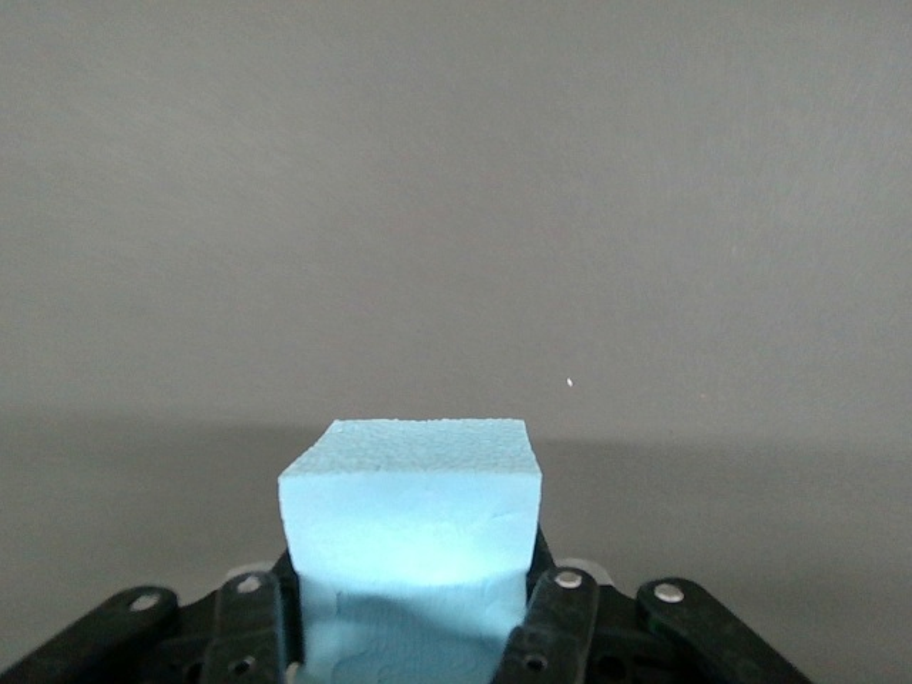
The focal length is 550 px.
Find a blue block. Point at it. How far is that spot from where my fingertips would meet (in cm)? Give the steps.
Where the fingertips would meet: at (425, 556), depth: about 16.4 cm
Blue block: at (409, 516), depth: about 11.4 cm
Ahead = object depth - fingertip depth = 11.4 - 16.4 = -5.0 cm
Right of the fingertips: about 0.0 cm
Down from the fingertips: about -2.7 cm
Straight-line distance = sqrt(ahead^2 + right^2 + down^2) = sqrt((-5.0)^2 + 0.0^2 + (-2.7)^2) = 5.7 cm
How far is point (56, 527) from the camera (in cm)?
31.5
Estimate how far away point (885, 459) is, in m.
0.312
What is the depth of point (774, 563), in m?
0.319
